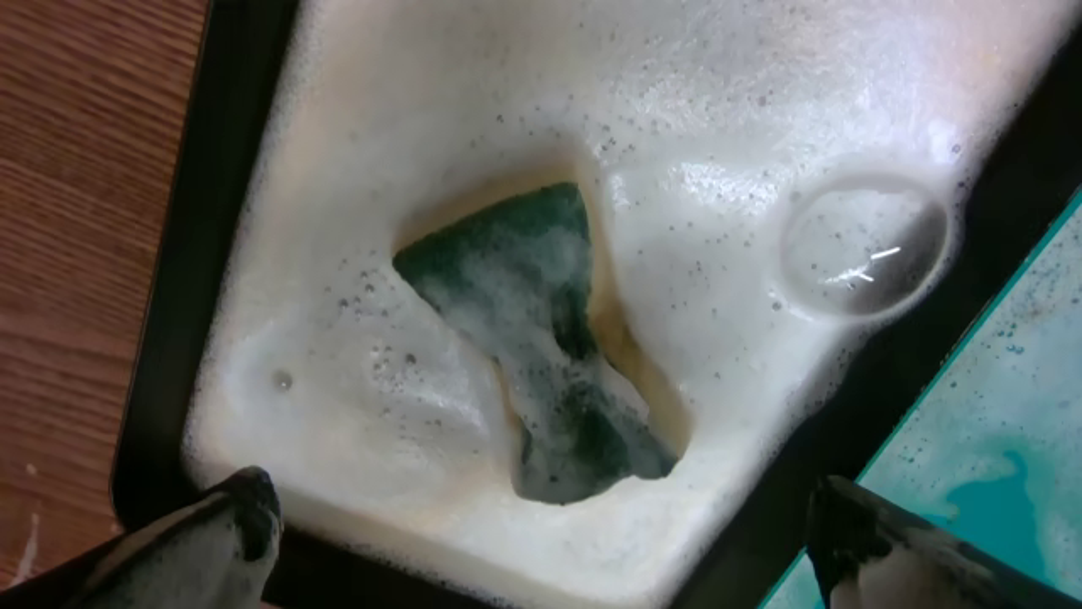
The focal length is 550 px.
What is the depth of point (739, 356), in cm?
16.7
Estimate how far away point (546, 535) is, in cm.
19.1
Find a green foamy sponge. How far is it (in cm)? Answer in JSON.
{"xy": [541, 354], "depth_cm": 14.9}
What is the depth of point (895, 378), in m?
0.165
